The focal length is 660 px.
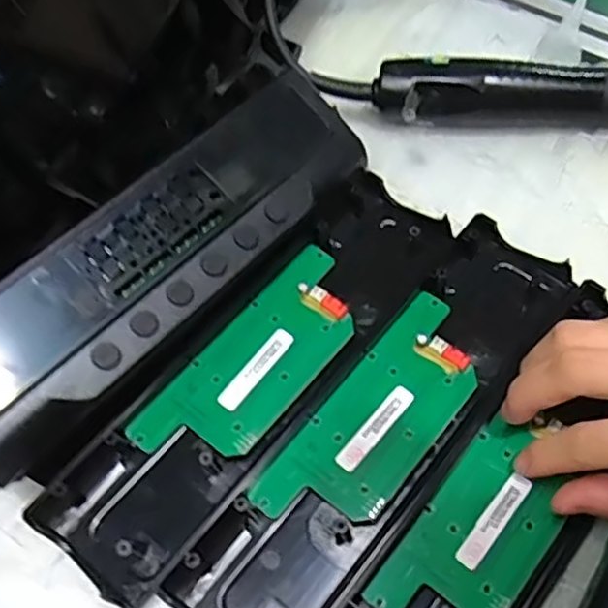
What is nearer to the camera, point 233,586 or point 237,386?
point 233,586

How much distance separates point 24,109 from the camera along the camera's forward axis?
1.144 feet

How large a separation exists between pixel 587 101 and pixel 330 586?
12.15 inches

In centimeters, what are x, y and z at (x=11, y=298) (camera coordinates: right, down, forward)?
(-12.4, -0.2, 30.0)

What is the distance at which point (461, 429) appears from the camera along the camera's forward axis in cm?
31.3

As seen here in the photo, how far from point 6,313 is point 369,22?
317 mm

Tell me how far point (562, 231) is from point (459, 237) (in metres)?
0.07

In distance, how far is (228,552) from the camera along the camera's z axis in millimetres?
300

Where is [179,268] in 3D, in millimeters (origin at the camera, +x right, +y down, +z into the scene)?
(-58, -17, 326)

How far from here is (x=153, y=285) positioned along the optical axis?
32.0cm

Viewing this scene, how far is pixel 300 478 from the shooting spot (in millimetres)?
307

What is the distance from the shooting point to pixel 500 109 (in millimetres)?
390

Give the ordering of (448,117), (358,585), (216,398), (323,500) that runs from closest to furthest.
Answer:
(358,585), (323,500), (216,398), (448,117)

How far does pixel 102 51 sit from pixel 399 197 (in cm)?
17.3

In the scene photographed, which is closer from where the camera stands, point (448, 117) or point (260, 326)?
point (260, 326)

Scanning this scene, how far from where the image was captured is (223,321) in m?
0.36

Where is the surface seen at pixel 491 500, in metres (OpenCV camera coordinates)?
(0.086, 0.090, 0.289)

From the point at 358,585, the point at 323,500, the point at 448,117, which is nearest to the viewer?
the point at 358,585

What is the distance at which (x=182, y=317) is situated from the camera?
0.32 metres

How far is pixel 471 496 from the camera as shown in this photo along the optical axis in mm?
292

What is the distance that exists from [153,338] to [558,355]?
0.18m

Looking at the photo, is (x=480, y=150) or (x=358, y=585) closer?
(x=358, y=585)

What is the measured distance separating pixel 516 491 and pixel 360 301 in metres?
0.13
